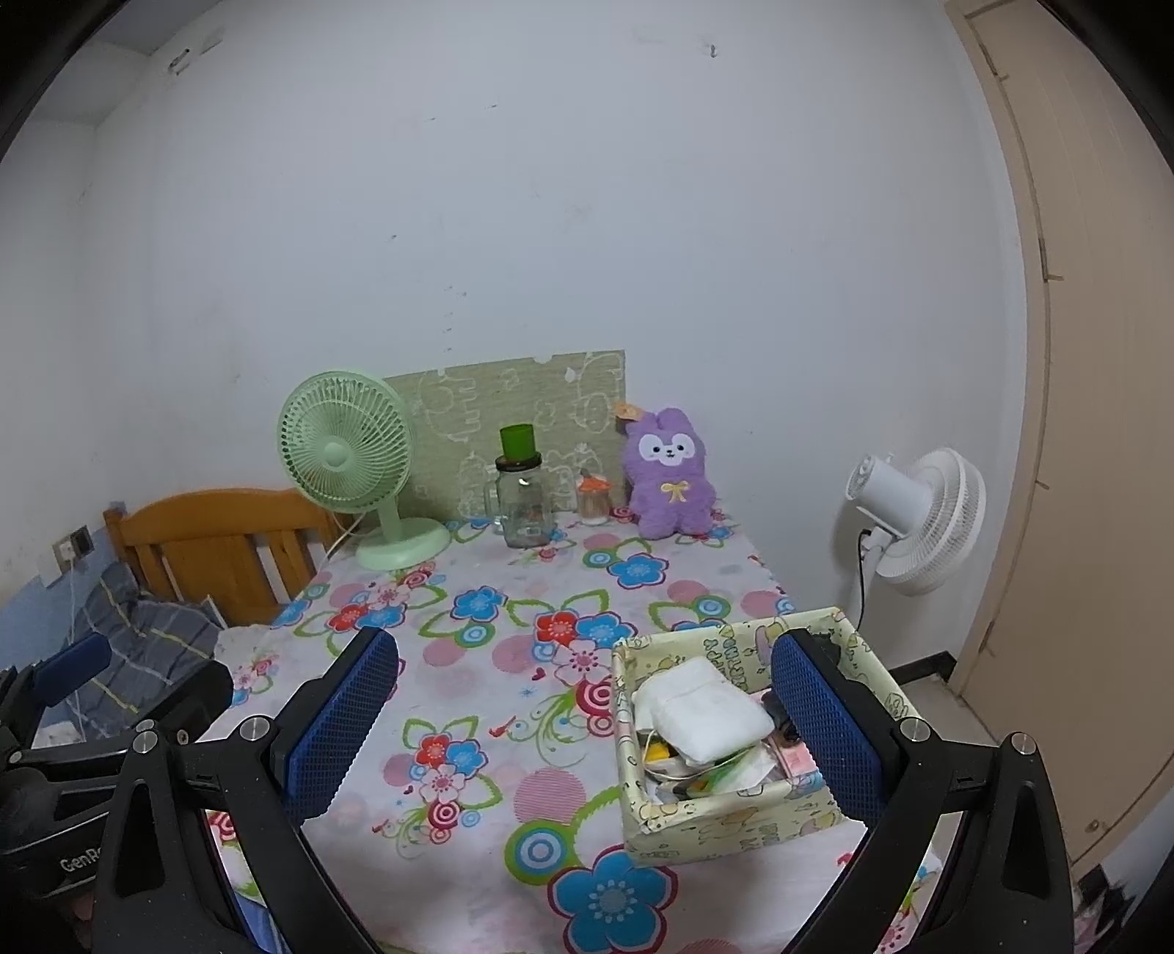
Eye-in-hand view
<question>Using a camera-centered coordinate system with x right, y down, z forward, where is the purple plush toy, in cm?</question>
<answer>[14.1, -0.7, 69.1]</answer>
